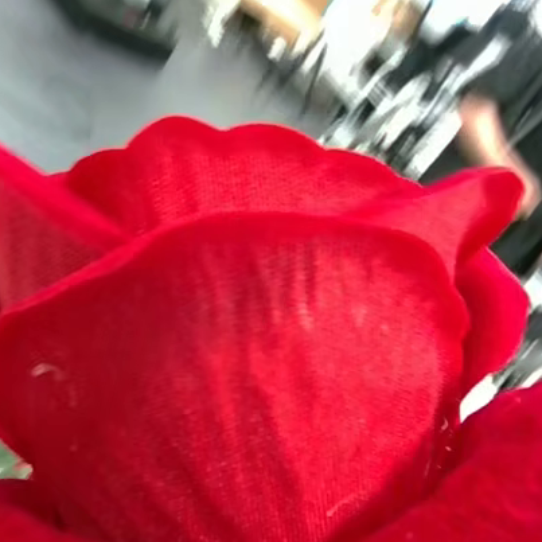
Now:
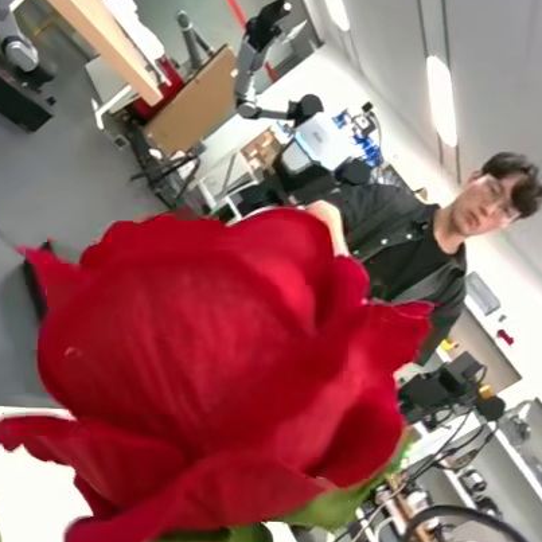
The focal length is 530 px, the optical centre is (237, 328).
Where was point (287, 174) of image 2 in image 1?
[429, 45]
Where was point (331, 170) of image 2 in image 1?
[481, 26]
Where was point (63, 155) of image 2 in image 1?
[192, 83]
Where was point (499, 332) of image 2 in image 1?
out of view
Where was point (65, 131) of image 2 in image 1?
[187, 58]
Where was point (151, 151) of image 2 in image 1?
[271, 52]
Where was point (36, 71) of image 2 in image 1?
[152, 7]
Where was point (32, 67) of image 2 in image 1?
[148, 4]
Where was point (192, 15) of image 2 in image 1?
out of view
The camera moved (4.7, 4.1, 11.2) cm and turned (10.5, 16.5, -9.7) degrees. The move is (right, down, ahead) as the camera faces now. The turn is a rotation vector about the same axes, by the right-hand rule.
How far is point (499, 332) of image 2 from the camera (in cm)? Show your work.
Match in image 1: out of view, so can't triangulate
Estimated depth ≈ 444.2 cm
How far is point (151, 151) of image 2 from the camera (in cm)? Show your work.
Match in image 1: (271, 52)
Lens distortion: small
Corrected for the turn = (271, 52) rotated by (-10.5, -16.5, 9.7) degrees = (156, 160)
Shift in y = 160 − 151 = 9 px, too small to triangulate
Estimated depth ≈ 557.2 cm
